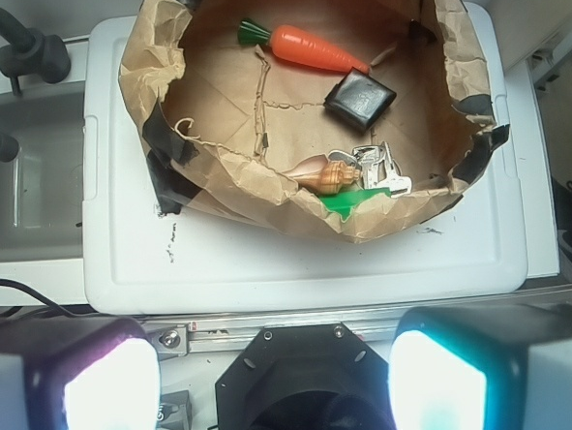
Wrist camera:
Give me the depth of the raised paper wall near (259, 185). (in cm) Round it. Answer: 18 centimetres from the camera.
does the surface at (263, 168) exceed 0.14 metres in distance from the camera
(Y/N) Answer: Y
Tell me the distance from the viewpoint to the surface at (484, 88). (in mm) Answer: 204 millimetres or so.
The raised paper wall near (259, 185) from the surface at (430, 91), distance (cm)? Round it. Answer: Around 22 centimetres.
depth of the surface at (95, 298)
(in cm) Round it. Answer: The surface at (95, 298) sits about 27 centimetres away.
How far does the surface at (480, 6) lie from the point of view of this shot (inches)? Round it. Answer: That's 13 inches.
